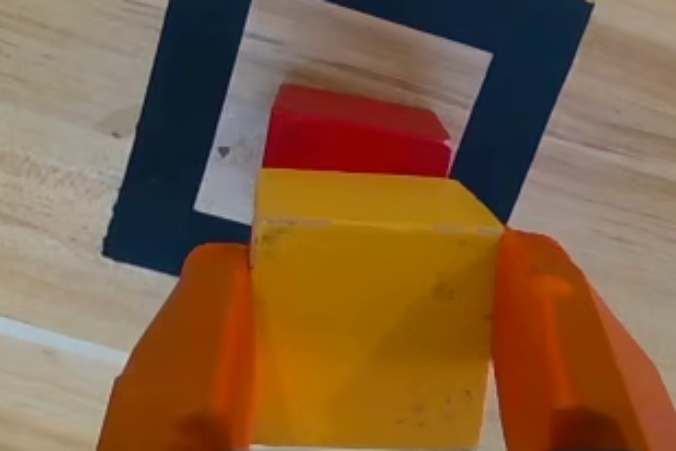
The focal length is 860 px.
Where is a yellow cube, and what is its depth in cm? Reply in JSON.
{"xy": [373, 266], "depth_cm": 13.8}
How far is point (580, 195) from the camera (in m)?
0.23
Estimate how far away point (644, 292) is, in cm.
23.9
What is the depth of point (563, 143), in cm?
22.6
